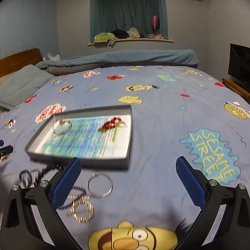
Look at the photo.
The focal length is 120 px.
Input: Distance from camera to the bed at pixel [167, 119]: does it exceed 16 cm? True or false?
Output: true
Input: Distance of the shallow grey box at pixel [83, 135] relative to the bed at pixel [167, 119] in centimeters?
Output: around 24.3 cm
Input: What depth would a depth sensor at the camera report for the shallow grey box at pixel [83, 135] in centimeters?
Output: around 31.7 cm
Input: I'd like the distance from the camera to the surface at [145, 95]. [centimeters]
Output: around 46.7 cm
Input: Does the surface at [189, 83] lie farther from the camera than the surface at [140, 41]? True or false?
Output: false
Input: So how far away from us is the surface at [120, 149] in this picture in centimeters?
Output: around 25.7 cm
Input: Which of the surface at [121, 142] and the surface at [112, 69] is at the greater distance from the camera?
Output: the surface at [112, 69]
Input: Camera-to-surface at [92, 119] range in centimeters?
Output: around 36.8 cm
